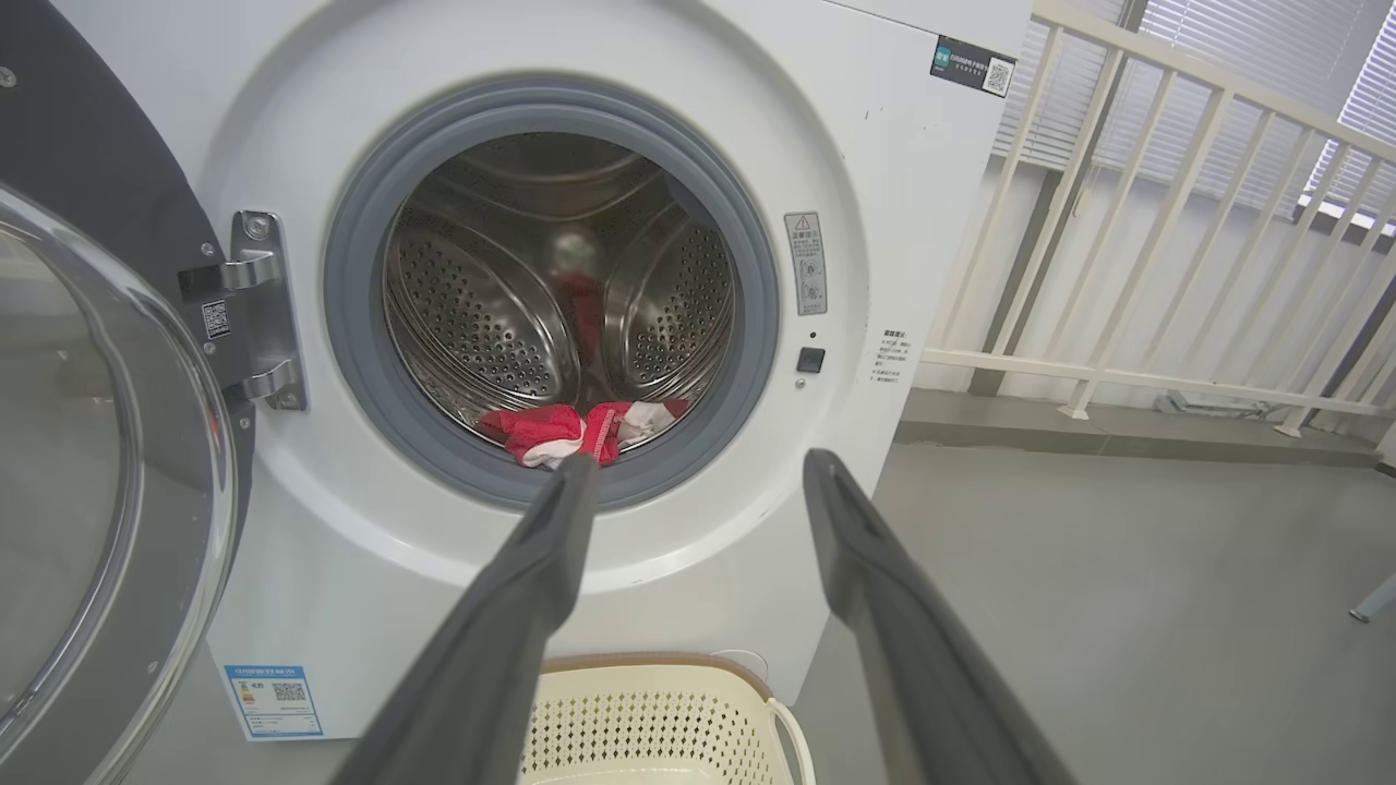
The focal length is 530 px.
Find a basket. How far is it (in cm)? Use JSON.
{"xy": [657, 717], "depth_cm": 54.3}
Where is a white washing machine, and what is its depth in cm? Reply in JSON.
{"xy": [700, 161], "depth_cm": 36.6}
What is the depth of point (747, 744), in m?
0.52
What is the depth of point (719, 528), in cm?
50.4
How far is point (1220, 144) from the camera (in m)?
1.30
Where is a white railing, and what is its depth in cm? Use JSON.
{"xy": [1287, 388], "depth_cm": 164.5}
